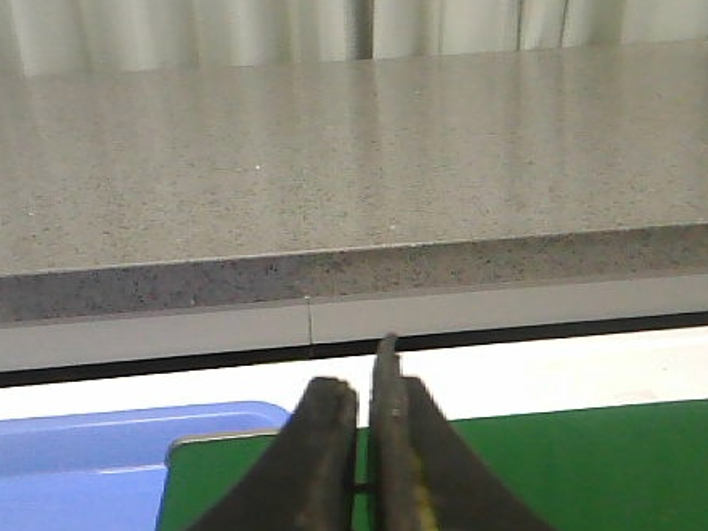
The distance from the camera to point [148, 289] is 58.6 centimeters.
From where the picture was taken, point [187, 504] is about 39.1 centimeters away.
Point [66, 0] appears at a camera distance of 111.7 centimeters.
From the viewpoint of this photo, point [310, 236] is 60.4 centimeters away.
